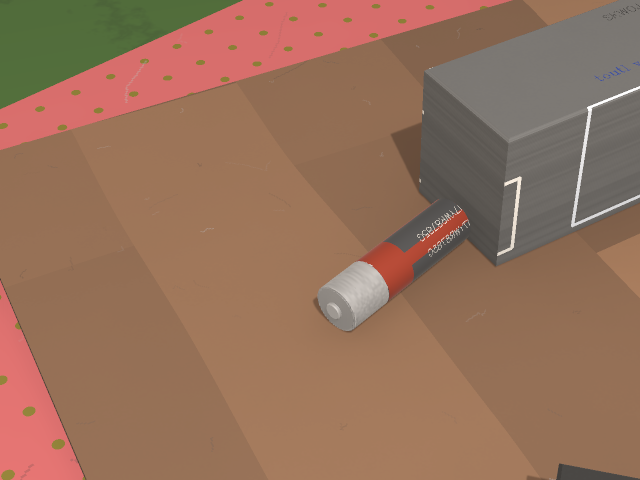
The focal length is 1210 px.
the battery at (393,264) depth (mm): 331
closer to camera (the surface at (359,194) vs the surface at (341,286)): surface at (341,286)
closest to lens, the surface at (473,240) or the surface at (221,426): surface at (221,426)
the surface at (610,122) depth (mm): 335
the surface at (491,92) camera depth (mm): 333
the surface at (471,269) camera range (mm): 348
